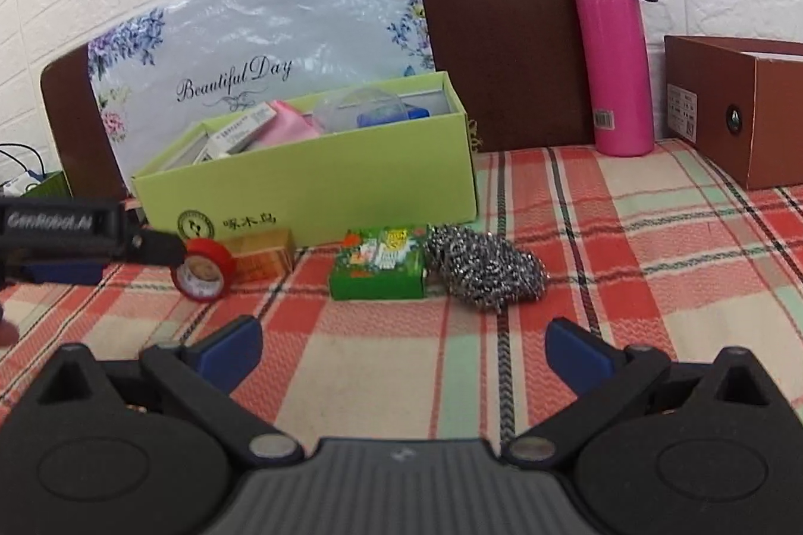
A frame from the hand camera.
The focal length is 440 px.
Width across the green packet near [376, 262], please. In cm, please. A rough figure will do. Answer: Around 6 centimetres across.
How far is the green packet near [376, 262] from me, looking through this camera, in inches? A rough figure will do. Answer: Maybe 11 inches.
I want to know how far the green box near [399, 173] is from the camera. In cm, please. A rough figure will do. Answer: Around 32 centimetres.
